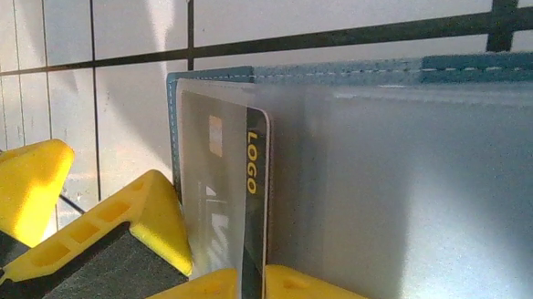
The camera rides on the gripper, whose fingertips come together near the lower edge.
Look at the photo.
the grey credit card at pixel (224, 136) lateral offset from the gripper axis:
left 0.7 cm
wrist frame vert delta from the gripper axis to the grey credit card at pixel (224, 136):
up 3.0 cm
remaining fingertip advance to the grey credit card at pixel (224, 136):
2.9 cm
